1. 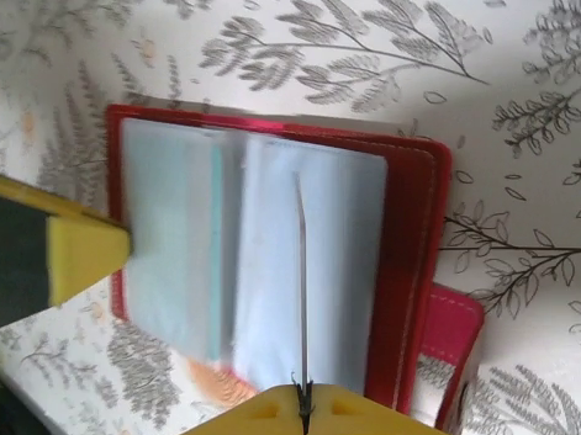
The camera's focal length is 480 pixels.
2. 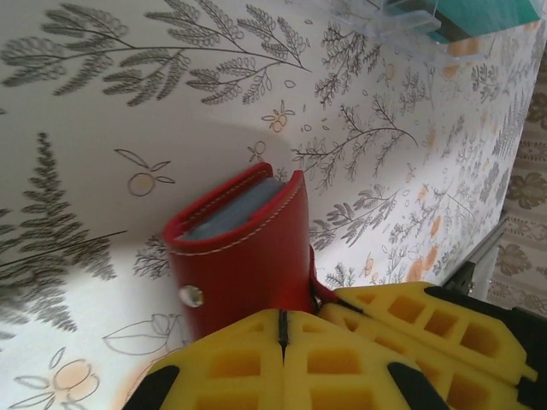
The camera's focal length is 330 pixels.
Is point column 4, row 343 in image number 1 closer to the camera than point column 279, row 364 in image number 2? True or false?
False.
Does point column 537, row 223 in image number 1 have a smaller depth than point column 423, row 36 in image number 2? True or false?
True.
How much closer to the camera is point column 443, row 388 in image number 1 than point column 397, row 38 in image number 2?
0.051 m.
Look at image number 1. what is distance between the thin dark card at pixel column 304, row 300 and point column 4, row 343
0.306 m.
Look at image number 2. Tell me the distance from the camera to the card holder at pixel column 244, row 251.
0.095 m.
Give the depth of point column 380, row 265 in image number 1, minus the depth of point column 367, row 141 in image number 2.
-0.052 m.
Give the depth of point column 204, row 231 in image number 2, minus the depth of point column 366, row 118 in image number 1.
-0.043 m.
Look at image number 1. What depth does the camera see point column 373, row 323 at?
0.152 m.
